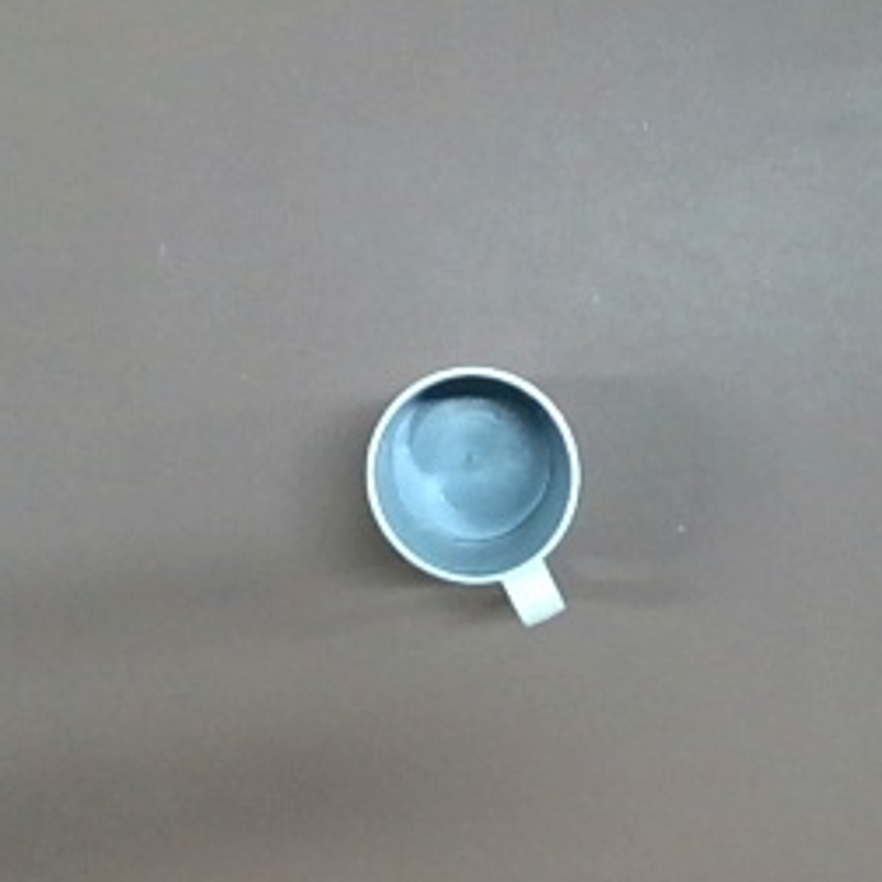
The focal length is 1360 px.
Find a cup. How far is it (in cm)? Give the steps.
Position in the image: (470, 463)
Endpoints: (457, 583), (488, 368)
Size in pixels = sqrt((488 - 457)^2 + (583 - 368)^2) = 217 px
Real size: about 9.3 cm
Depth = focal length * real size / size in pixels = 1360 * 9.3 / 217 = 58.3 cm
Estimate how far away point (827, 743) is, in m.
0.63
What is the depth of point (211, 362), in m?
0.61
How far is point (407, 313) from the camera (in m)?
0.61
